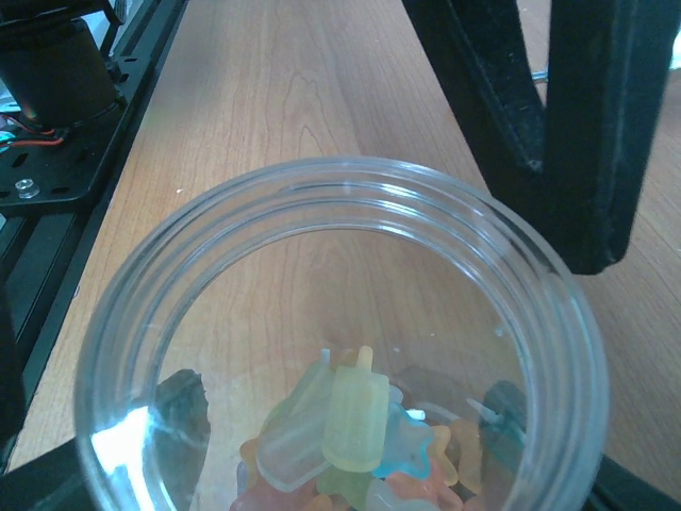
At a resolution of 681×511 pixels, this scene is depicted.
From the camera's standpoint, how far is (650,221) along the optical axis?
0.773 feet

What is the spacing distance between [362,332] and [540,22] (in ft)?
1.367

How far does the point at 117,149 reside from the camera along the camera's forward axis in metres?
0.286

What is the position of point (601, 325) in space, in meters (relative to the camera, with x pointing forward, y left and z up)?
(0.192, -0.121, -0.033)

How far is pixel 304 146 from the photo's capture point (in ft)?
0.938

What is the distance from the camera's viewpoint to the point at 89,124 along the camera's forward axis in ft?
0.964

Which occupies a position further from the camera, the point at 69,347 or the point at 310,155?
the point at 310,155

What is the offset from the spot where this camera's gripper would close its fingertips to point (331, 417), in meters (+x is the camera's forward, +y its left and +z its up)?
(0.009, 0.003, -0.007)

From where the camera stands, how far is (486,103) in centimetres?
6.7

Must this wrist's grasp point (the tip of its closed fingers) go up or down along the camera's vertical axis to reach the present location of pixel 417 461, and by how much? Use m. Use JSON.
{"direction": "down", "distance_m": 0.019}

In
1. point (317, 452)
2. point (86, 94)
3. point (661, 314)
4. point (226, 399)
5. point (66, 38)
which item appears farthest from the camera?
point (86, 94)

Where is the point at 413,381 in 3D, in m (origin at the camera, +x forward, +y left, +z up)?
(0.173, -0.030, -0.053)

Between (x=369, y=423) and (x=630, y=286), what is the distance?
17.3cm

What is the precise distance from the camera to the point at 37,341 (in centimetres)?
19.2

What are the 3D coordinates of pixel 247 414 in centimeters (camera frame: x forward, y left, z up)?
(16.5, 3.7, -6.3)

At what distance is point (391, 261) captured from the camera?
217 millimetres

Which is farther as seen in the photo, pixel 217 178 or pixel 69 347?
pixel 217 178

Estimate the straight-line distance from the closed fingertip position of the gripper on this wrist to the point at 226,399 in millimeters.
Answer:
92

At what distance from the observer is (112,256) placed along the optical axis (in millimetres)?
222

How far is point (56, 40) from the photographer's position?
255 millimetres

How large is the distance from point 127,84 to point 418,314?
306 mm

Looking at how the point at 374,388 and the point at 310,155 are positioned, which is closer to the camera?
the point at 374,388

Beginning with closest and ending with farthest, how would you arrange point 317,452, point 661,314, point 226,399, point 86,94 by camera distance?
point 317,452 < point 226,399 < point 661,314 < point 86,94

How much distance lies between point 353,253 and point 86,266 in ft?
0.462

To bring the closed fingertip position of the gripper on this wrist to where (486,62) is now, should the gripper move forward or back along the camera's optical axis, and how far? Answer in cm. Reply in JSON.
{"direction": "back", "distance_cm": 2.6}

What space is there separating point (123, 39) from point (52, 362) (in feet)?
1.181

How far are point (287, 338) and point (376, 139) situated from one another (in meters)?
0.163
